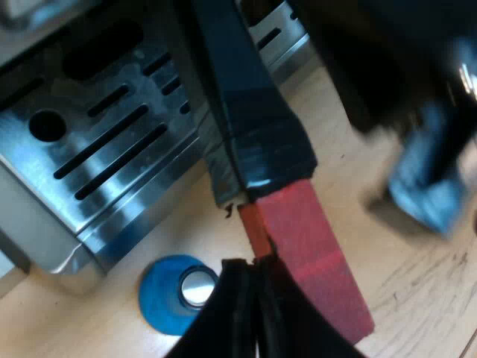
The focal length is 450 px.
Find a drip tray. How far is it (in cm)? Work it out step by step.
Location: (100, 148)
Opposite edges: (52, 36), (123, 255)
Apparent size = sqrt((123 - 52)**2 + (255 - 36)**2) = 230 px
True size ~ 13.1 cm
Distance from the camera = focal length * true size / apparent size = 450 * 13.1 / 230 = 25.6 cm
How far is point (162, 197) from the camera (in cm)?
27.1
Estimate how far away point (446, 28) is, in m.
0.118
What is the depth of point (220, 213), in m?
0.321
